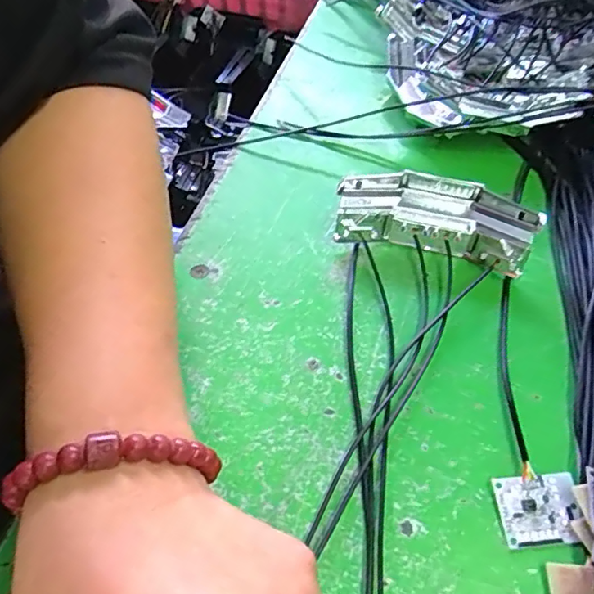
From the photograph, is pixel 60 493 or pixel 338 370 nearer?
pixel 60 493

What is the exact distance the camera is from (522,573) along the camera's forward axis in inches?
7.84

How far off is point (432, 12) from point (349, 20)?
0.072 meters

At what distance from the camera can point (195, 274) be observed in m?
0.281

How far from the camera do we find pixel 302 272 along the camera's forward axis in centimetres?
28.2

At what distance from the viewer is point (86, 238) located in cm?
21.0

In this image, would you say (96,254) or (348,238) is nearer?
(96,254)

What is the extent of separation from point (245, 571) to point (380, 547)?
0.070 meters

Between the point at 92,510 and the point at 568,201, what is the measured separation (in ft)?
0.957

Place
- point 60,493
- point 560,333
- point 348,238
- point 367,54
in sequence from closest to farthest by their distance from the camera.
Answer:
point 60,493 < point 560,333 < point 348,238 < point 367,54

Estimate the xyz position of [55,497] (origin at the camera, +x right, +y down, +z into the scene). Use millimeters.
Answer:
(-69, 58, 158)

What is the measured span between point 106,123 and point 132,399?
12.3cm

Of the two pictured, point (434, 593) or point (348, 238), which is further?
point (348, 238)

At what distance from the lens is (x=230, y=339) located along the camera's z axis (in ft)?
0.846

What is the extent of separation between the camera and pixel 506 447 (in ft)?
0.743

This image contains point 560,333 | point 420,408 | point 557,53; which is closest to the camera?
point 420,408

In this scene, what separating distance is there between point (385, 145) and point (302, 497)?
0.221 meters

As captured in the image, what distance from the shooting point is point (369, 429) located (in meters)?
0.226

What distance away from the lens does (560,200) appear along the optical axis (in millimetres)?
320

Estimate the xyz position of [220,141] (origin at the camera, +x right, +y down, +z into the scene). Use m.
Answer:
(-0.088, -0.178, 0.633)

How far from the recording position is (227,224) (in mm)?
303

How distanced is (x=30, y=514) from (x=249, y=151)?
240mm

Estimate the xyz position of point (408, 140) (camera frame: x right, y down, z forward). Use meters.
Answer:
(0.069, -0.097, 0.341)
